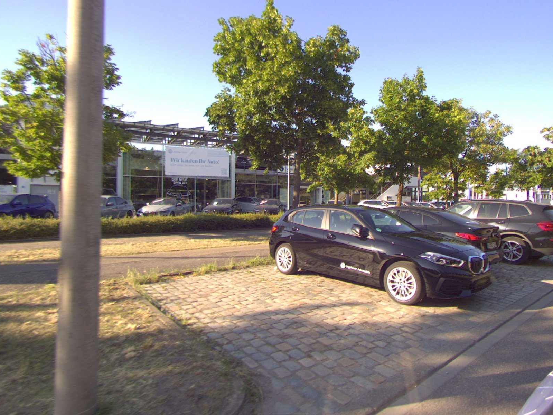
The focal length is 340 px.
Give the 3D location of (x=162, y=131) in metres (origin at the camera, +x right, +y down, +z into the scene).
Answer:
(-11.34, -7.23, 34.37)

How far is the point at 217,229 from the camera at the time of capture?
1494cm

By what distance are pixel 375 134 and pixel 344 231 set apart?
1151cm

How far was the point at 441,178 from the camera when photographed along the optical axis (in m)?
31.0

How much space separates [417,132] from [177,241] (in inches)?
501

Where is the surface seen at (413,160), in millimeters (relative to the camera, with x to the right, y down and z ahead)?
(7607, -2485, 18864)

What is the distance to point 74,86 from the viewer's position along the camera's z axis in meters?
2.11

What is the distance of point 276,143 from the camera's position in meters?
13.2

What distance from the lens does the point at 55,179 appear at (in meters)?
11.7

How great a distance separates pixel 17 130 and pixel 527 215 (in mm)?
15125

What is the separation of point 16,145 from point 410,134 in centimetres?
1572

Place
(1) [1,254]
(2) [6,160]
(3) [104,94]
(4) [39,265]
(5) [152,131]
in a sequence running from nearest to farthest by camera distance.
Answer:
1. (3) [104,94]
2. (4) [39,265]
3. (1) [1,254]
4. (2) [6,160]
5. (5) [152,131]

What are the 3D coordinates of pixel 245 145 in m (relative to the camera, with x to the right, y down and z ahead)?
(-1.21, -2.35, 13.56)

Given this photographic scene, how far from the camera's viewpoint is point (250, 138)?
13268 millimetres

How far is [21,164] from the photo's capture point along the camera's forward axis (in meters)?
11.7

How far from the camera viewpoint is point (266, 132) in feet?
43.8

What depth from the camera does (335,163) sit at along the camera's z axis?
19894mm

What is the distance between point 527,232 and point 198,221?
11324 mm

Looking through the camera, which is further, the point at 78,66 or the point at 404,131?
the point at 404,131

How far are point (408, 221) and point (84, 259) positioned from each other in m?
6.93

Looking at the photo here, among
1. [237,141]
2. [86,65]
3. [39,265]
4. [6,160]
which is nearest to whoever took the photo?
[86,65]
